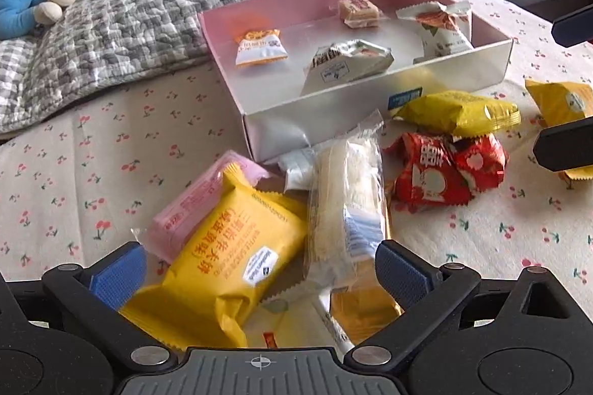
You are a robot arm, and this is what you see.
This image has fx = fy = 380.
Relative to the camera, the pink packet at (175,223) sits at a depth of 23 centimetres.
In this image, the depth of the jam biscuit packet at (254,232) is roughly 19 centimetres.
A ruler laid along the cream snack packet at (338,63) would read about 6 centimetres.
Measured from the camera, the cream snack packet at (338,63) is 26 centimetres away.
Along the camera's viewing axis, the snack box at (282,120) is 26 centimetres out.
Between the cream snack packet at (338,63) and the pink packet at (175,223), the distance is 16 centimetres.
